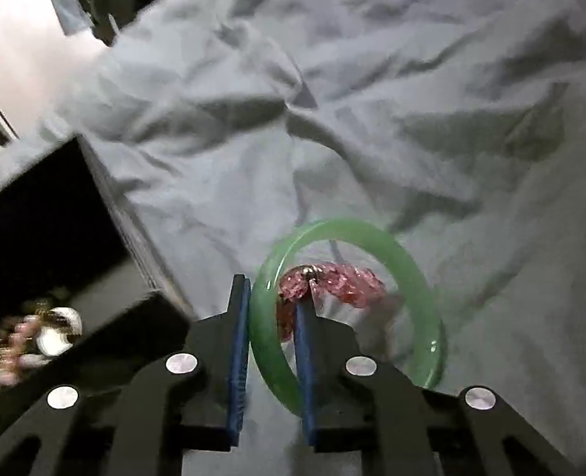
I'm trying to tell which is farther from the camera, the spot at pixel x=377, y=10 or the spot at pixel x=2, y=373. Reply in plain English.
The spot at pixel x=377, y=10 is farther.
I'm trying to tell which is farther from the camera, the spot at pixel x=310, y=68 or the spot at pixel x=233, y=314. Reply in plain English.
The spot at pixel x=310, y=68 is farther.
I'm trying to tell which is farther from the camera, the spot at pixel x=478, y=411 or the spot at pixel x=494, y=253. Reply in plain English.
The spot at pixel x=494, y=253 is farther.
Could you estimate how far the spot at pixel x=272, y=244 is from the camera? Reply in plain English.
The camera is 19.4 cm from the spot at pixel x=272, y=244.
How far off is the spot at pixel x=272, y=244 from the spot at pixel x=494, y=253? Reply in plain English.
That's roughly 10.7 cm.
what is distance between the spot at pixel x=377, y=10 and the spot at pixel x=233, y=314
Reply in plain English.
About 28.3 cm apart.
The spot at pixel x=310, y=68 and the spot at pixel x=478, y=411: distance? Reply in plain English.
23.3 cm
